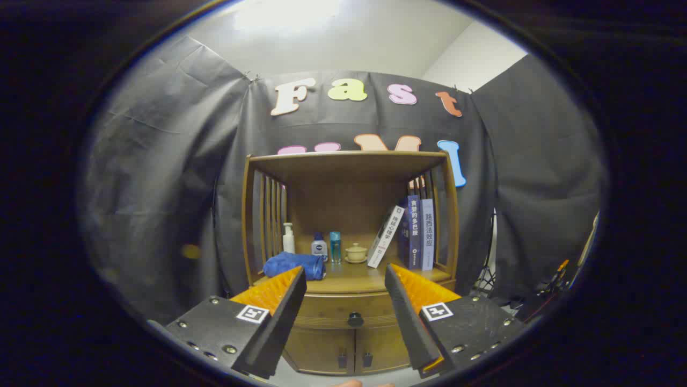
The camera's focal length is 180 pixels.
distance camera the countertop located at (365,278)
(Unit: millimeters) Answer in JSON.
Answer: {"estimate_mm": 464}
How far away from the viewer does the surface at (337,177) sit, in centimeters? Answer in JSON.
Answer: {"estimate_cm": 65.8}
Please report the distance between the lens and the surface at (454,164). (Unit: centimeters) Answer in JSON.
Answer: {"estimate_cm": 87.6}
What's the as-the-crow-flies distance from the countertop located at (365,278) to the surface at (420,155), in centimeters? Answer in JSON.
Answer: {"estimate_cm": 43.0}
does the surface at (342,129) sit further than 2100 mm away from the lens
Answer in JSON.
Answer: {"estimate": false}
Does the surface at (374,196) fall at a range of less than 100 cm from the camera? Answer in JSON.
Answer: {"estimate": true}
